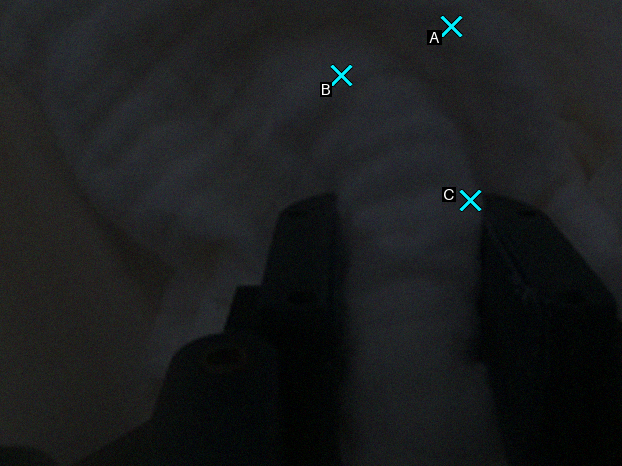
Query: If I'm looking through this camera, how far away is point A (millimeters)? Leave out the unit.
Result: 105
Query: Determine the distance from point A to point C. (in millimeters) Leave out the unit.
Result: 30
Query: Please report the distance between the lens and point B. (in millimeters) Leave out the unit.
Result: 109
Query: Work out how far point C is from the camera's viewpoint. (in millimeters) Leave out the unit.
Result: 97
